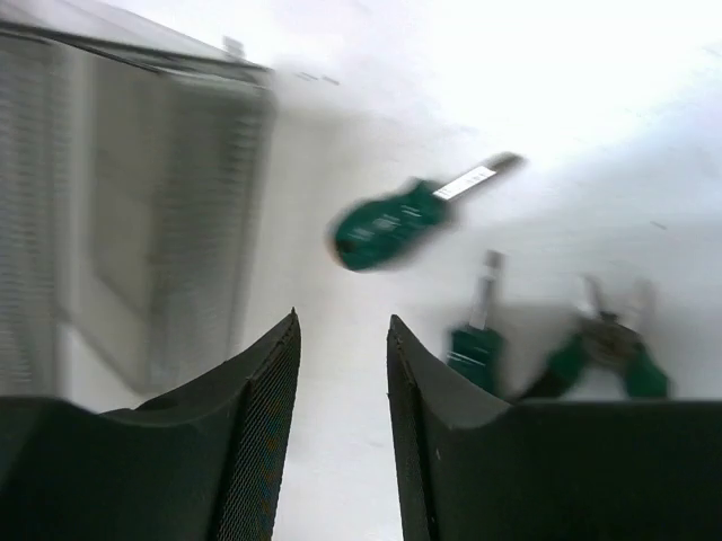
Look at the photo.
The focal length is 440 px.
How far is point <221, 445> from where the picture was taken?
0.07 m.
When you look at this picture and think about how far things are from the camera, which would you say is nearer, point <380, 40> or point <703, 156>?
Point <703, 156>.
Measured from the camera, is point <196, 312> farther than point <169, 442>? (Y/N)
Y.
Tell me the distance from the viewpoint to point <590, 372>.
0.20 m.
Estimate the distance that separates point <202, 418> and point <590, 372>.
0.18 m.
